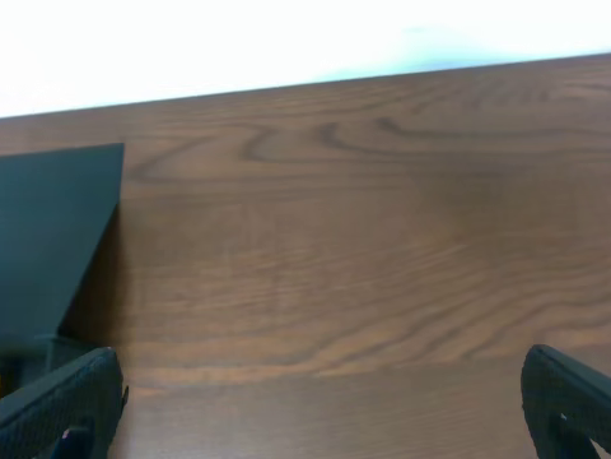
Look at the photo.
How far from the camera would you say point column 542, row 395 is, in m? Leave out the unit. -> 0.082
How far from the camera would you say point column 271, row 55 is, in m? Leave out the unit. -> 0.504
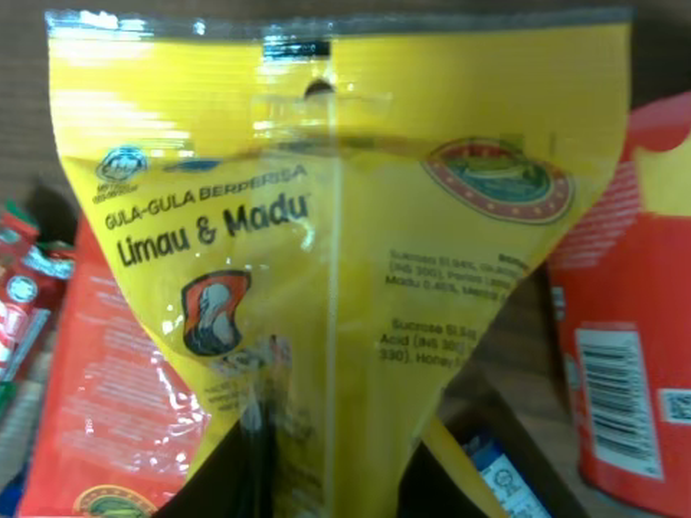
How far from the camera would you say point column 357, row 344 is, in m? Leave out the unit. -> 0.071
How far from the camera would you say point column 55, row 261 is, in m? Leave out the unit. -> 0.169
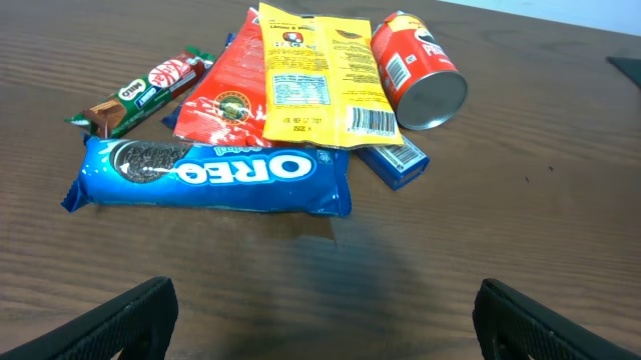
How far from the camera would you say point column 220, row 32 is, in m? Leave out the unit. -> 0.385
How far from the camera would you say point column 84, row 274 is, in m? Leave out the unit. -> 0.198
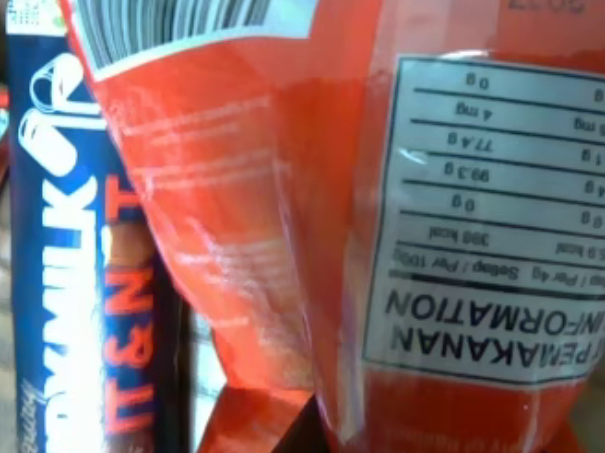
How far from the camera would you say point column 356, row 431 is, in m? Leave out the unit. -> 0.065
How far from the camera would you say point column 574, row 262 is, in m? Leave out the unit. -> 0.057
